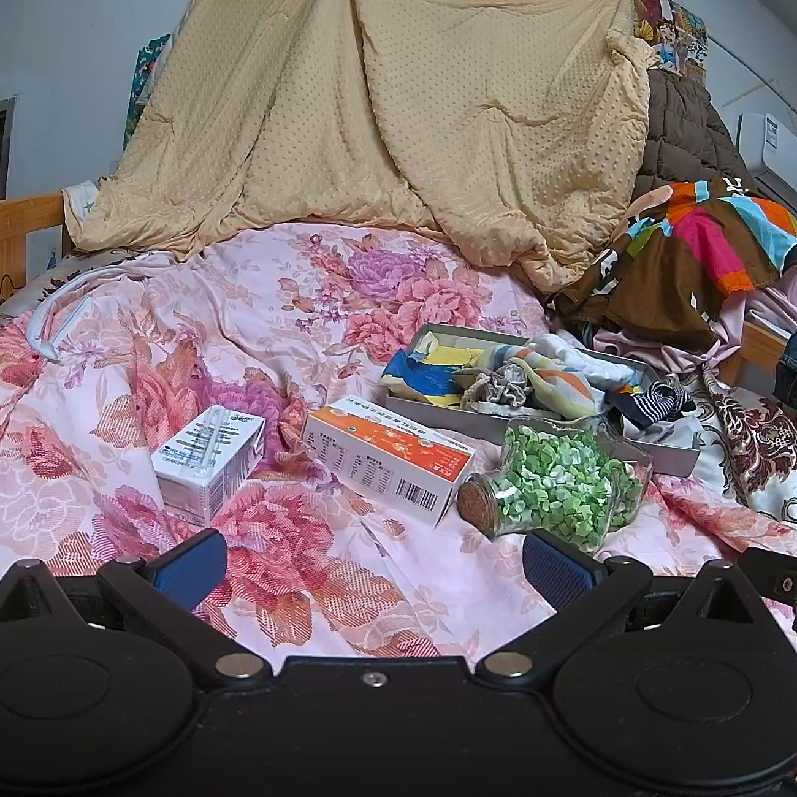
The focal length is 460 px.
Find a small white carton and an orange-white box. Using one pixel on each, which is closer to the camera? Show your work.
Small white carton: pixel (211, 463), depth ~ 29.0 cm
Orange-white box: pixel (388, 457), depth ~ 33.4 cm
Depths: 29.0 < 33.4
Closer to the camera: small white carton
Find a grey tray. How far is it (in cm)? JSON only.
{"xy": [671, 457], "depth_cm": 40.5}
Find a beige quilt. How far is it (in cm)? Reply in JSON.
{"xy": [370, 123], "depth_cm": 85.2}
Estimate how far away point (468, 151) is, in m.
0.901
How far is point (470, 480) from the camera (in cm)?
34.5
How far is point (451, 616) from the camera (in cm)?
26.3
